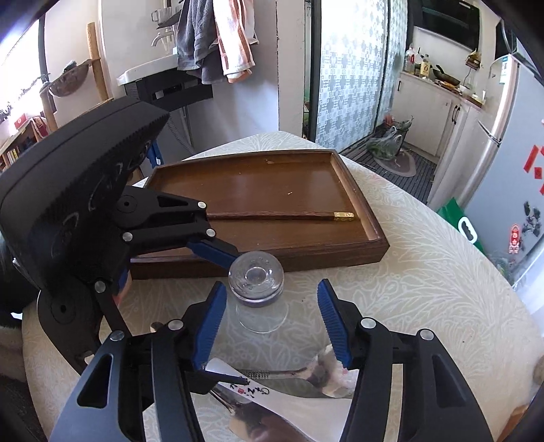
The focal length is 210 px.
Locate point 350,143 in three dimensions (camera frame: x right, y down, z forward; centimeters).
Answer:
(51.2, -56.1, 121.0)

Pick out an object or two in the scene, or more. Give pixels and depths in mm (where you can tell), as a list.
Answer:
- table (425,289): 164 mm
- wooden tray (360,252): 174 mm
- metal spoon (326,371): 118 mm
- white spoon (282,405): 103 mm
- fridge (510,153)
- upturned glass (257,282)

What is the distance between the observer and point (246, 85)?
1.948 feet

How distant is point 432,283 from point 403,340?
0.504 ft

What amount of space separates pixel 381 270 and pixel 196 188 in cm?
23.9

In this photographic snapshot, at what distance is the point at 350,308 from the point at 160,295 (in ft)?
0.548

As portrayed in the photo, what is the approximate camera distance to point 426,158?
1.451 m

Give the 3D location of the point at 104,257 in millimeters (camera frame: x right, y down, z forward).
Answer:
(-93, 16, 89)

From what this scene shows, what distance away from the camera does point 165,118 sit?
79mm

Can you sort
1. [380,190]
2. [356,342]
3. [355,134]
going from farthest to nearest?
[355,134] > [380,190] > [356,342]

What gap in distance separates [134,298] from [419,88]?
2.086 meters

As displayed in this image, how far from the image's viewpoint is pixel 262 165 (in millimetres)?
282

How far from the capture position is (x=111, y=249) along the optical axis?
3.70 inches

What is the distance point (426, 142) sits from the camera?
1.371 meters

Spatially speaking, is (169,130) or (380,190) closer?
(380,190)

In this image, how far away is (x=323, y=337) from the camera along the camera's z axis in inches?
5.77

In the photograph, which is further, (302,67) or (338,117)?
(338,117)

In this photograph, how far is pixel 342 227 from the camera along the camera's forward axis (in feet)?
0.679
